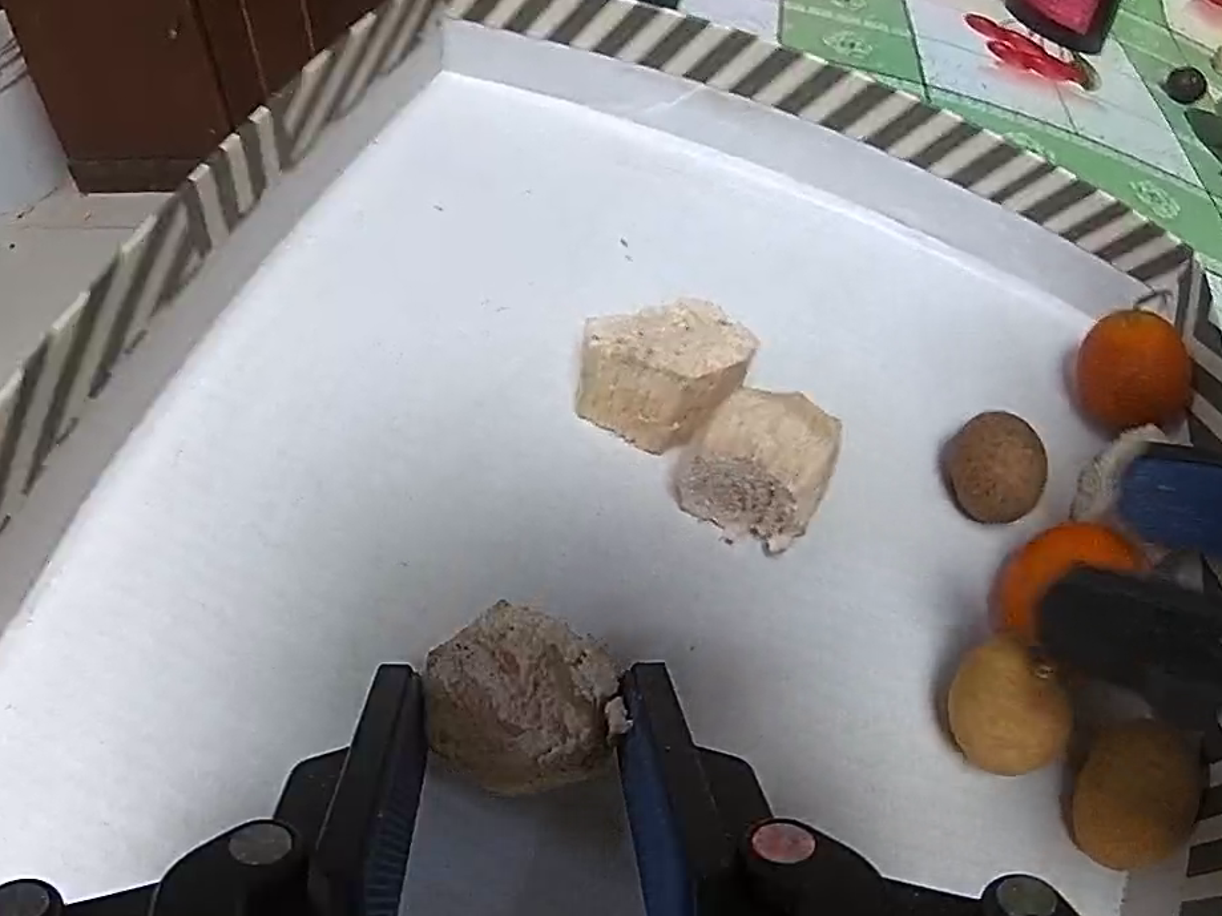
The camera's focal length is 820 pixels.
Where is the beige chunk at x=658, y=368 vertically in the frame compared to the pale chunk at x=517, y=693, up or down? up
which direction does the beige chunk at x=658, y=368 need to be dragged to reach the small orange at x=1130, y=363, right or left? right
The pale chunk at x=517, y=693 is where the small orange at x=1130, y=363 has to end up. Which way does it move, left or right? left
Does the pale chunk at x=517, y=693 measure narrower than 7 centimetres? yes
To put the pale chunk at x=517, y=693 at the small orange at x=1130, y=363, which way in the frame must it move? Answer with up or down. up
